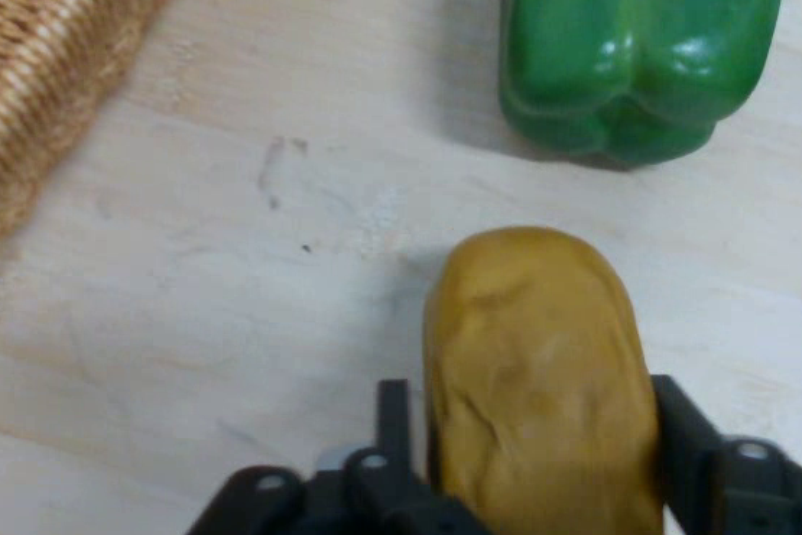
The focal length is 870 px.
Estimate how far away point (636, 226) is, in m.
0.244
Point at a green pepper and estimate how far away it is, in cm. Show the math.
Location: (637, 62)
Endpoints: (500, 70), (762, 70)
Size in pixels = 762 - 500 = 262 px
Physical size ≈ 6.0 cm
Depth = focal length * physical size / size in pixels = 870 * 6.0 / 262 = 19.9 cm
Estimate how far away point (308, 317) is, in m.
0.238
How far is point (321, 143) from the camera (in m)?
0.248
